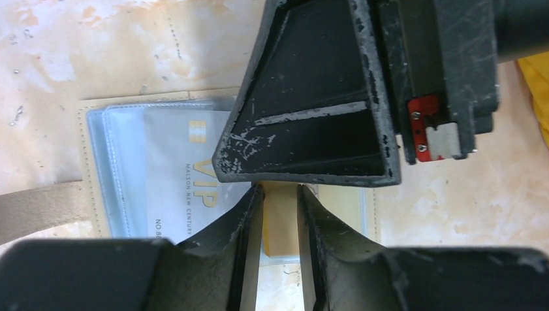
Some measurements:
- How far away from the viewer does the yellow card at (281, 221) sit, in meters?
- About 0.154m.
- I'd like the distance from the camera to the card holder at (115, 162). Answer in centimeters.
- About 14.2cm.
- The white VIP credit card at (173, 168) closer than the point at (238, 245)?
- No.
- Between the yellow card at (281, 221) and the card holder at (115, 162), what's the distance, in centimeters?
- About 9.0cm.
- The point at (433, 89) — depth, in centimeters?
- About 7.6cm.
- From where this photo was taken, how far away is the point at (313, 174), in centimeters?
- About 9.9cm.
